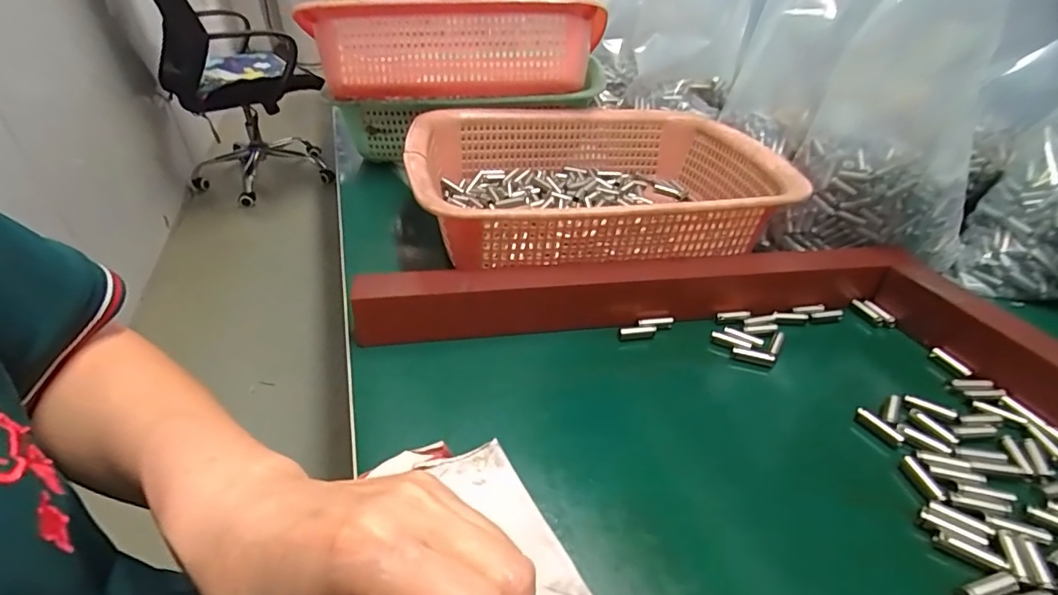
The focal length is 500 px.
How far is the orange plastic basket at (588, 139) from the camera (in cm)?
42.7
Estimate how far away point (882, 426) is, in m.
0.273
